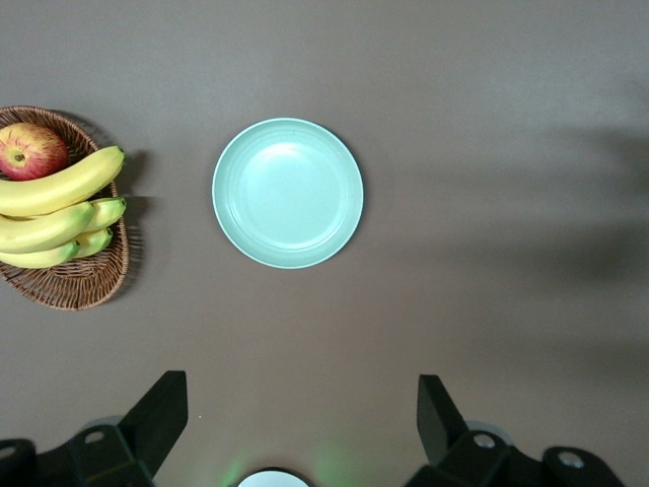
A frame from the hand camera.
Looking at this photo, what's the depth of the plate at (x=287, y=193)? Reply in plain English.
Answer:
From the viewpoint of this photo, the plate at (x=287, y=193) is 53.2 centimeters away.
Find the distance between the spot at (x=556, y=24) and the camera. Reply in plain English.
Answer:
Along the camera's viewing axis, the spot at (x=556, y=24) is 46.5 centimeters out.
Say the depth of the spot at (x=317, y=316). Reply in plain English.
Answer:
The spot at (x=317, y=316) has a depth from the camera of 58.8 centimeters.
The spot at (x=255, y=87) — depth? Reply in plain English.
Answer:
From where the picture was taken, the spot at (x=255, y=87) is about 49.9 centimeters away.
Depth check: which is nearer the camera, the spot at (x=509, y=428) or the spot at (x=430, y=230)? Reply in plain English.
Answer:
In the comparison between the spot at (x=509, y=428) and the spot at (x=430, y=230), the closer to the camera is the spot at (x=430, y=230).
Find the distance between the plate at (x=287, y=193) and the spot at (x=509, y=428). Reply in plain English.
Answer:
Taking depth into account, the plate at (x=287, y=193) and the spot at (x=509, y=428) are 51.7 centimeters apart.
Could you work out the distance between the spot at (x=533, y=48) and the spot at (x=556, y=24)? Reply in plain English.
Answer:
The Euclidean distance from the spot at (x=533, y=48) to the spot at (x=556, y=24) measures 3.3 centimeters.
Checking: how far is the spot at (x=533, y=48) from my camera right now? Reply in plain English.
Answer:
In camera coordinates, the spot at (x=533, y=48) has a depth of 47.3 centimeters.
